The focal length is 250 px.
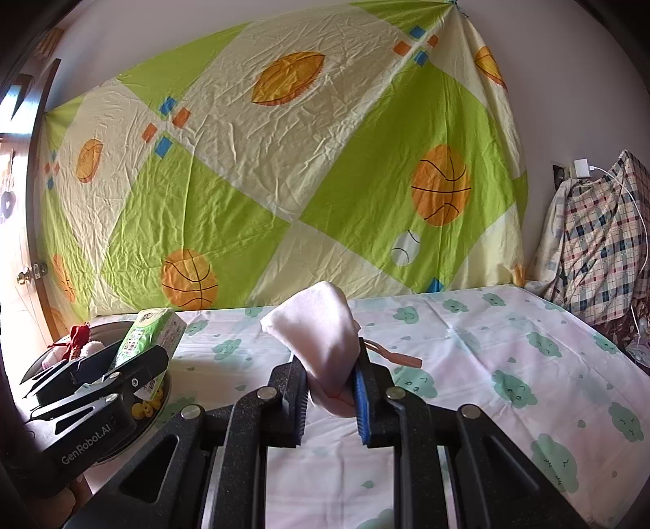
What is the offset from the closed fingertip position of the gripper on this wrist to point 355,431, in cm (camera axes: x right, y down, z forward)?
(2.3, 9.8, 6.4)

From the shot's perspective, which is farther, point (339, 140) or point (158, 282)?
point (158, 282)

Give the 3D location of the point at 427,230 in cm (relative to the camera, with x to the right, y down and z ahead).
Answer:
(19.6, -9.7, 45.5)

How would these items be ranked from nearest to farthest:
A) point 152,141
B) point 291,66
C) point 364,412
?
1. point 364,412
2. point 291,66
3. point 152,141

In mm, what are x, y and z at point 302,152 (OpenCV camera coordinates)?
(-44, -228, 403)

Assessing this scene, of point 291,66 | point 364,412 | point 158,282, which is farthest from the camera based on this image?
point 158,282

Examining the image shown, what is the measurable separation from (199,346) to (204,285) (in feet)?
0.518

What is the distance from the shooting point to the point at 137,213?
418 mm

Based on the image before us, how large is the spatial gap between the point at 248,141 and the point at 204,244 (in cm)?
21.6

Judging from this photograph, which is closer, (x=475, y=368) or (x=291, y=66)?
(x=475, y=368)

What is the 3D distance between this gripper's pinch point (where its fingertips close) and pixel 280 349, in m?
0.237

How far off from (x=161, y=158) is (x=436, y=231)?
0.584m

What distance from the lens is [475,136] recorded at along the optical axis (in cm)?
38.4

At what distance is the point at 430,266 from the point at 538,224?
336 millimetres

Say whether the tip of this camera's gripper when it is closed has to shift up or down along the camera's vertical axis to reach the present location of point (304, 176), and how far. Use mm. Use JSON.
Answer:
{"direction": "up", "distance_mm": 220}

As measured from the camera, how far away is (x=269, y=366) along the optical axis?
0.308 meters

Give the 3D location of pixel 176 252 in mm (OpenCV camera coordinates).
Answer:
(-316, -57, 450)

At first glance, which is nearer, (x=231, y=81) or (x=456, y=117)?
(x=231, y=81)

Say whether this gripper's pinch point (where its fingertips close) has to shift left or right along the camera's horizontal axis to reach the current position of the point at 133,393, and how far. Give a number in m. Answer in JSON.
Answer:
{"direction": "left", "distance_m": 0.115}

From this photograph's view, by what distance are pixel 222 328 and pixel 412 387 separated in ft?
1.145

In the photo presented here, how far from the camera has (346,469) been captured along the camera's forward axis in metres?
0.153

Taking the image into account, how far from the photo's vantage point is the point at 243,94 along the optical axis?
0.359 metres

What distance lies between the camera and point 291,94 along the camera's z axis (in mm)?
364

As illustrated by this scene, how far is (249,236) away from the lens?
1.470 feet

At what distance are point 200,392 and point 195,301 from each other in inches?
11.56

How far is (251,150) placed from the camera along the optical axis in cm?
39.5

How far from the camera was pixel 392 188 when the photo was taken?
439 mm
